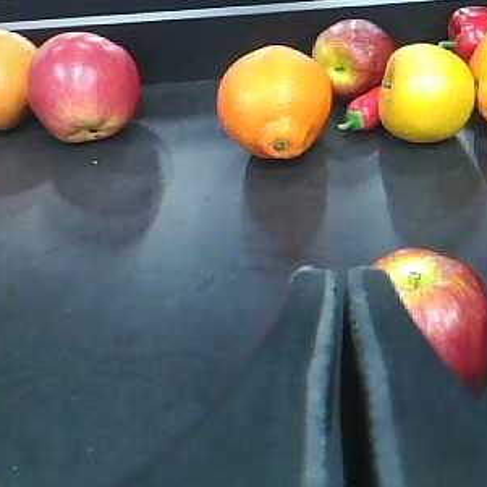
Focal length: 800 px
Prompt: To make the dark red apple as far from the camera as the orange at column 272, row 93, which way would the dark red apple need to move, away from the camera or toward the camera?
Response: away from the camera

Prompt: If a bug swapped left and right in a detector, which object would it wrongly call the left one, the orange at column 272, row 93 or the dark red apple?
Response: the dark red apple

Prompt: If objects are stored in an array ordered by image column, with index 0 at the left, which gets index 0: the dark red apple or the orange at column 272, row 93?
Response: the orange

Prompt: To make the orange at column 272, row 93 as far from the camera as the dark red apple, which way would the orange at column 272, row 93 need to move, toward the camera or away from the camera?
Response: toward the camera

